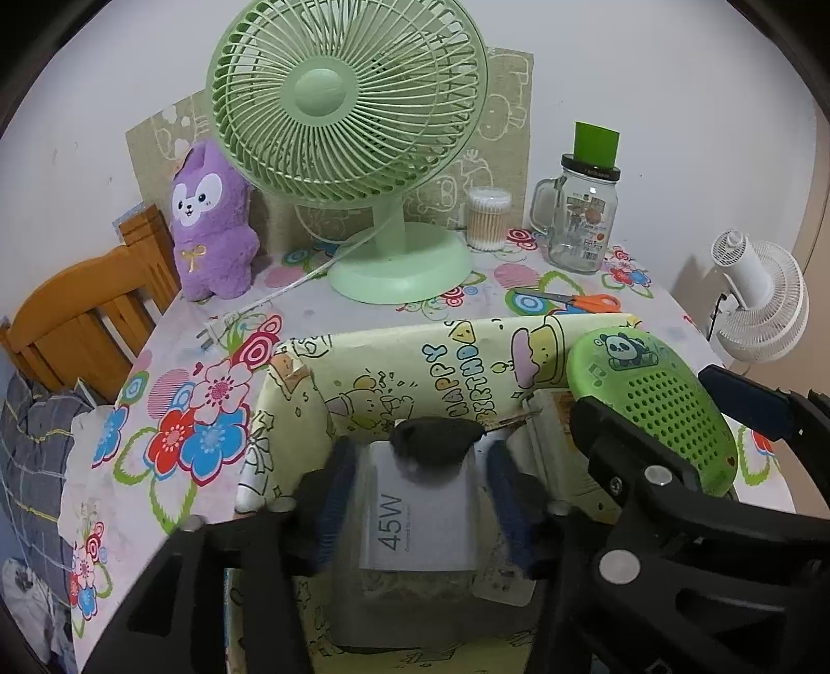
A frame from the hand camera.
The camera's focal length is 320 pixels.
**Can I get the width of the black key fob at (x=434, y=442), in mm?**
23 mm

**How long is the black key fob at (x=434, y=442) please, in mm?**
34 mm

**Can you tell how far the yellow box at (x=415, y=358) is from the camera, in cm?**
15.2 cm

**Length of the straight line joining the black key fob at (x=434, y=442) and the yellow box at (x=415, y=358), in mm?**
45 mm

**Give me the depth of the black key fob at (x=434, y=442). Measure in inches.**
4.9 in

